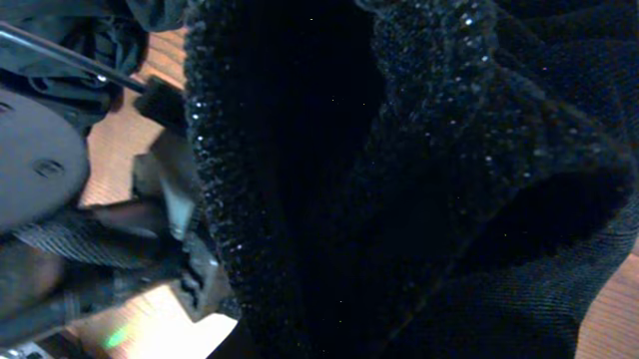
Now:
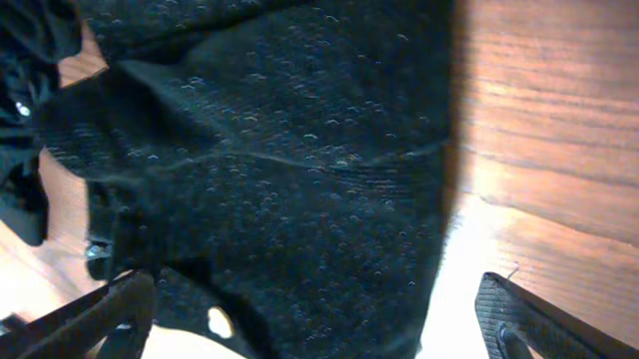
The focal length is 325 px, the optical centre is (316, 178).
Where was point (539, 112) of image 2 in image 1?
out of view
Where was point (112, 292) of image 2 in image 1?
on the gripper
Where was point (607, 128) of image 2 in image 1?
out of view
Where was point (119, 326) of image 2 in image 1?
on the gripper
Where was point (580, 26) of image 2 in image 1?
out of view
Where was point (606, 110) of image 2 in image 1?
out of view
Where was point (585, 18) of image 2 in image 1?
out of view
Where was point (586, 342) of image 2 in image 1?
on the gripper
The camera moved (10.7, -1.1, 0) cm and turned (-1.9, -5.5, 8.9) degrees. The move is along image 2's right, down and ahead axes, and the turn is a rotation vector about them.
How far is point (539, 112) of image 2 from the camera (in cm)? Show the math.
In image 1: out of view, so can't triangulate
Depth: about 17.3 cm
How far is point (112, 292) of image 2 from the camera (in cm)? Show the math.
In image 1: it moves with the camera, so can't triangulate
Depth: about 7.6 cm
